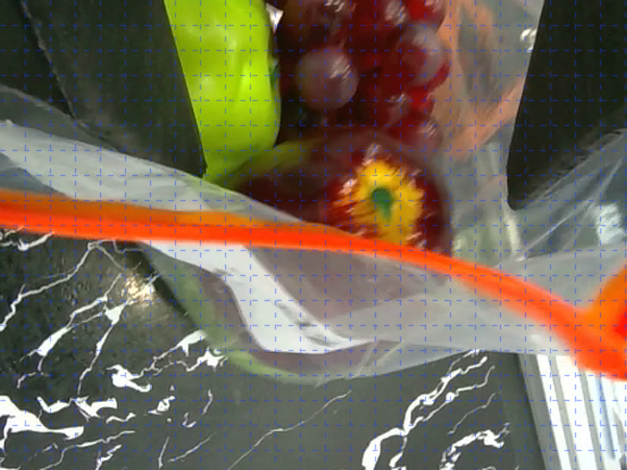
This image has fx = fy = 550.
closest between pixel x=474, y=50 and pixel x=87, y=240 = pixel x=87, y=240
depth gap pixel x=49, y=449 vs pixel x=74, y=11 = 19 cm
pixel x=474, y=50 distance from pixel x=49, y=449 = 34 cm
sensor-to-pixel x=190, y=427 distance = 30 cm
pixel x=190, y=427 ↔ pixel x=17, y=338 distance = 10 cm
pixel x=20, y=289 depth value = 26 cm
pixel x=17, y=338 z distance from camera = 26 cm
